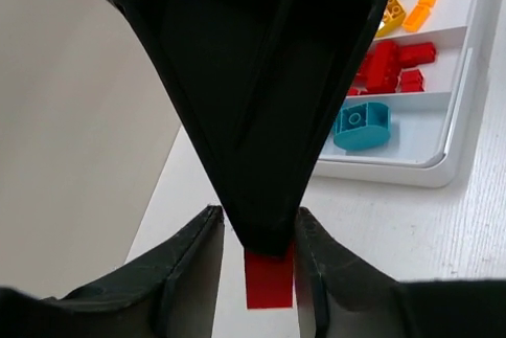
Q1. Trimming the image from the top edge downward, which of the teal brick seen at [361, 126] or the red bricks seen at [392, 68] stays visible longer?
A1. the teal brick

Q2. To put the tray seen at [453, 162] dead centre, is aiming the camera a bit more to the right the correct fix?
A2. yes

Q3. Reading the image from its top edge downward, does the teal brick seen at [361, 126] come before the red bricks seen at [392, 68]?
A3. no

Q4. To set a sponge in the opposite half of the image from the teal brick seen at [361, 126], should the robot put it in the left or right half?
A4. left

